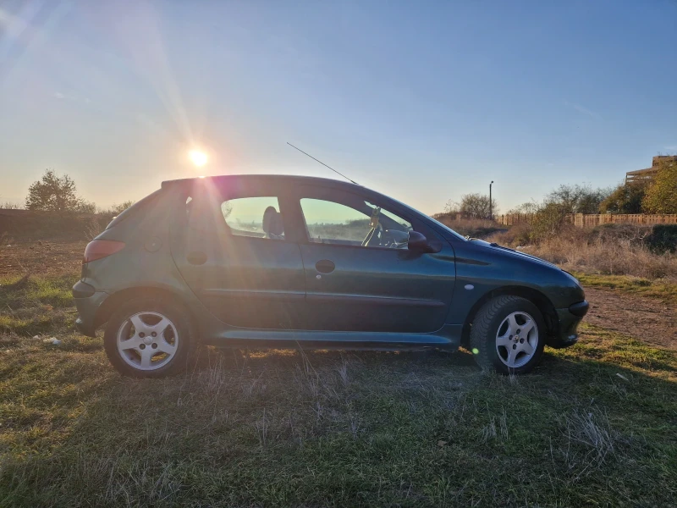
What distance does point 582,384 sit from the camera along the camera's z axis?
10.8 ft

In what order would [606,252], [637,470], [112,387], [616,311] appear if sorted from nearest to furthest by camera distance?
[637,470] → [112,387] → [616,311] → [606,252]

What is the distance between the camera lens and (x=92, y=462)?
219 cm

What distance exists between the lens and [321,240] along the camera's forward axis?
3566mm

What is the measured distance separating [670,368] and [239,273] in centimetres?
395

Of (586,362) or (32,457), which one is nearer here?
(32,457)

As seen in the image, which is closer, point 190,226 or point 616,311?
point 190,226

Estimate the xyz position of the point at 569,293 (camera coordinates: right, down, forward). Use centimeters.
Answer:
(202, 35, 359)

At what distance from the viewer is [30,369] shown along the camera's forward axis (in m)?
3.57

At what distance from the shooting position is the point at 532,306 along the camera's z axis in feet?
11.6

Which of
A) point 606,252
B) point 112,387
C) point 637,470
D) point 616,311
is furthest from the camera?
point 606,252

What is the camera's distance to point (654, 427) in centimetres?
260

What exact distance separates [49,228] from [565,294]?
34036 millimetres

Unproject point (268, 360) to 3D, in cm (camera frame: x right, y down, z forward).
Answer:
(-67, 103, 395)

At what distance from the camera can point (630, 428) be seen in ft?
8.43

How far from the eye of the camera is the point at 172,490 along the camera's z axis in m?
1.99

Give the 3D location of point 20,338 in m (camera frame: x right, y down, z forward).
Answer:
(-3.44, 0.91, 4.43)

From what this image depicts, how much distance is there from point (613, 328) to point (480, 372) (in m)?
2.95

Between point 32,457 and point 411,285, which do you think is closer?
point 32,457

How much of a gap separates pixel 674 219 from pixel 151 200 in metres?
26.6

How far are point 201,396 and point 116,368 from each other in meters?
0.91

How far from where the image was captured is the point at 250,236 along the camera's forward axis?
3.51 m

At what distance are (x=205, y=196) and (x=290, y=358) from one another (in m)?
1.73
